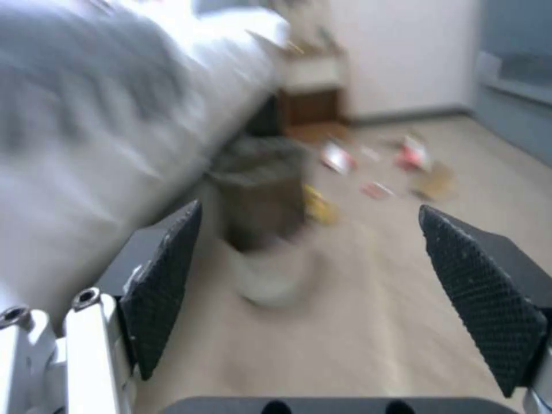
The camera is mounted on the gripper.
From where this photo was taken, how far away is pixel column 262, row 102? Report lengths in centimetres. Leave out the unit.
141.4
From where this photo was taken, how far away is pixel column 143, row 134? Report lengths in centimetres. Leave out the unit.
54.1
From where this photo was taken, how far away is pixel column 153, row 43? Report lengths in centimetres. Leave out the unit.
61.3
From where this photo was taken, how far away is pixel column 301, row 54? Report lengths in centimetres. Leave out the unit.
159.3
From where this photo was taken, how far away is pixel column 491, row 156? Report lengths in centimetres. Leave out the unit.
123.3
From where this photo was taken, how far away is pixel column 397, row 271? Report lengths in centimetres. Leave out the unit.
72.2
